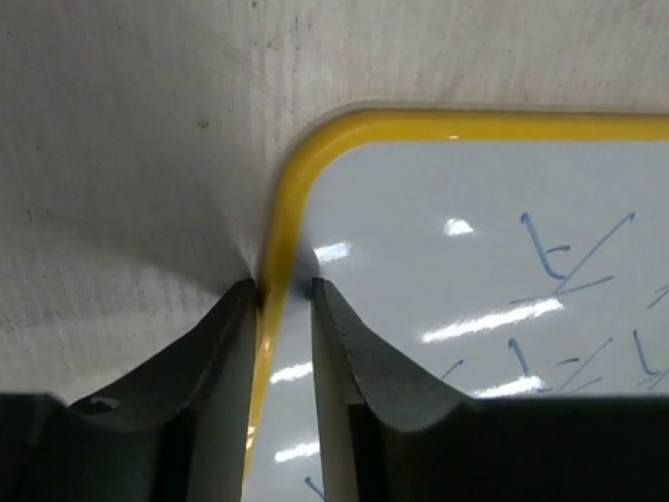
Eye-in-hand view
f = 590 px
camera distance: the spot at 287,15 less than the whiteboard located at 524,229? yes
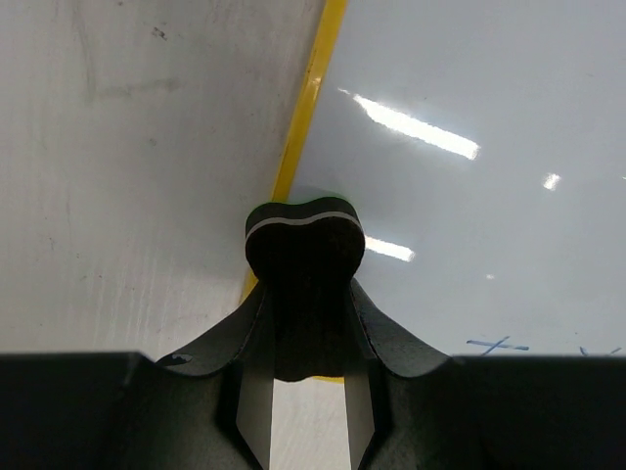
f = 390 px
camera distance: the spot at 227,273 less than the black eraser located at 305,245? no
